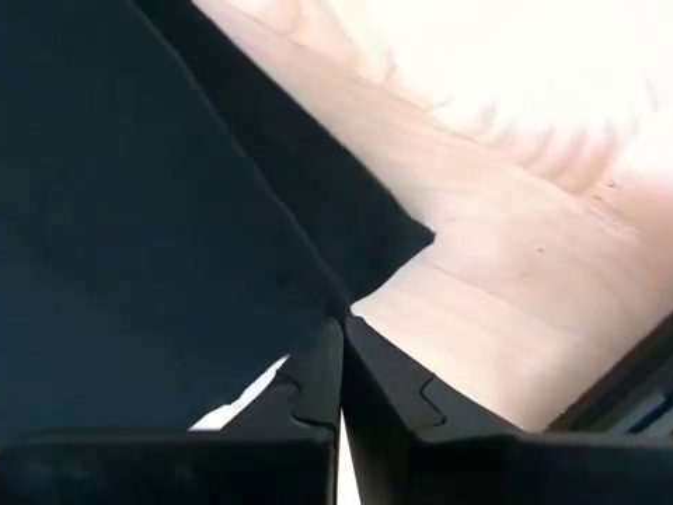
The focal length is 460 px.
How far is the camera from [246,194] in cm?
15.8

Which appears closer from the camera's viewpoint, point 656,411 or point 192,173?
point 192,173

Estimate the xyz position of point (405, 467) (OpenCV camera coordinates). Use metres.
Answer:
(0.009, 0.029, 0.062)

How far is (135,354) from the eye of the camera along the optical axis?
18.7cm

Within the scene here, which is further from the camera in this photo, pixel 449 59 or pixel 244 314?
pixel 244 314

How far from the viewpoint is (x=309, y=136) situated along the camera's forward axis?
153mm

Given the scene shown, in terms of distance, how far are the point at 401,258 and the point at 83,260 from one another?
123 mm

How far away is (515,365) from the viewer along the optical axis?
0.208 meters

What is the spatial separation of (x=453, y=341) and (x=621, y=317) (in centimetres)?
7.0

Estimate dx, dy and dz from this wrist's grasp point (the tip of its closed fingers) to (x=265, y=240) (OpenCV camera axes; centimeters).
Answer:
(-2.8, -2.4, 5.7)

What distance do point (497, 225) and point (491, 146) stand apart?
0.031 m

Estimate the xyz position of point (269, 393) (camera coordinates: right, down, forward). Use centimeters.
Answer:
(-1.0, 2.1, 6.6)

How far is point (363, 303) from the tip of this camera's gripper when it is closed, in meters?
0.078

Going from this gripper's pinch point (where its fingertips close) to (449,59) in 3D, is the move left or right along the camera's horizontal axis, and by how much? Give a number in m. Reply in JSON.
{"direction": "right", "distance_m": 0.034}

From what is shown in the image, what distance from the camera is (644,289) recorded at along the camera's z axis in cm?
19.3

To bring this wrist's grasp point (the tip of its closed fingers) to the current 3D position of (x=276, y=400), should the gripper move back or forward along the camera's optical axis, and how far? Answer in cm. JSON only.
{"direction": "back", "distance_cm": 4.5}

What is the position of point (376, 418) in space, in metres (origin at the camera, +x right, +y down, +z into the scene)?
(0.006, 0.027, 0.074)

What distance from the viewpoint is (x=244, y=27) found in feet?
0.447

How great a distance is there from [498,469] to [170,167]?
142 mm

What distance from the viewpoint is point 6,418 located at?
7.95 inches

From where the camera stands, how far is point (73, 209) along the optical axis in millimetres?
158

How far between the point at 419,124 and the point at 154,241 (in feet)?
0.340

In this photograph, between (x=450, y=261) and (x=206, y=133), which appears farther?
(x=450, y=261)

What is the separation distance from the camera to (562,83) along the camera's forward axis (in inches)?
5.98
